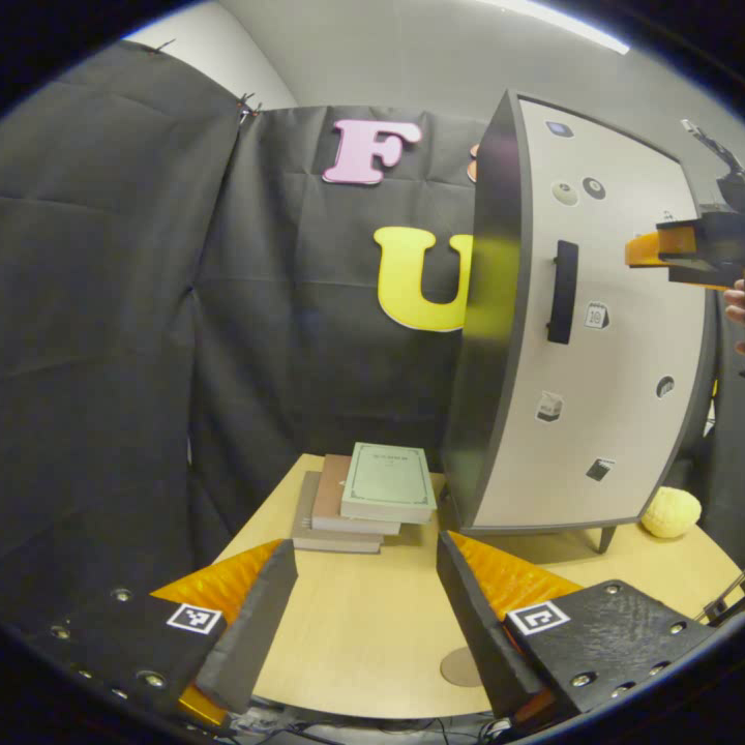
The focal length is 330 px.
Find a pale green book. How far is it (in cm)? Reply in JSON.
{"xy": [389, 484], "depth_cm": 65.7}
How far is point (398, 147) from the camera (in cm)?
81.4
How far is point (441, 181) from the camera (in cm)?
83.6
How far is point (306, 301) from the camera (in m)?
0.908
